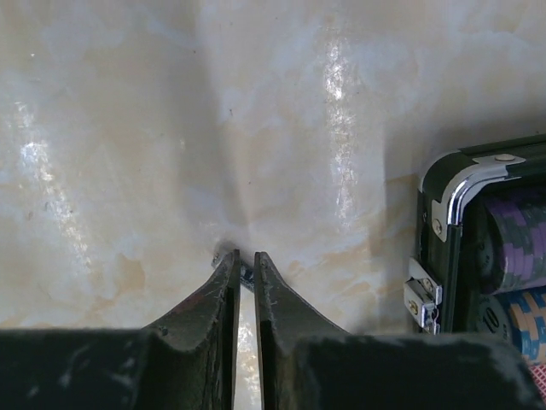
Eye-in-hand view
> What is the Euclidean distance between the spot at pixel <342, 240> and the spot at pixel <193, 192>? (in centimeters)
About 7.2 centimeters apart.
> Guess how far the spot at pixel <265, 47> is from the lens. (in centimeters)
Estimated at 13.6 centimeters.
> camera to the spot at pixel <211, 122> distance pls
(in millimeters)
Estimated at 146 millimeters.
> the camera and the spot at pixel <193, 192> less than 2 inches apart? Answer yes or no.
no
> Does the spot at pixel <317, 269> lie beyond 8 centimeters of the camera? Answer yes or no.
yes
